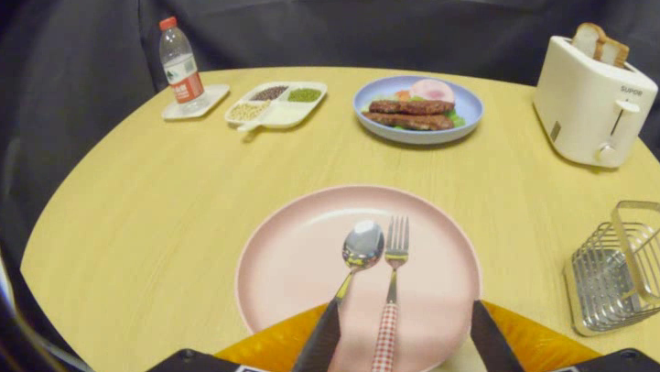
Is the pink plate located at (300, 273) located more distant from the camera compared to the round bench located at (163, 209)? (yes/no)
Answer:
no
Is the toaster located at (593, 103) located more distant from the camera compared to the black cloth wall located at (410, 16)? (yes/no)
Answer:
no
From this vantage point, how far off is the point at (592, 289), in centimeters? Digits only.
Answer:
15.6
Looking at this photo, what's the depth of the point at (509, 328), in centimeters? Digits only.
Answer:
9.4
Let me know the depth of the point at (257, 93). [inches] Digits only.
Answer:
21.0
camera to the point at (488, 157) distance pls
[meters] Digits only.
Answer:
0.353
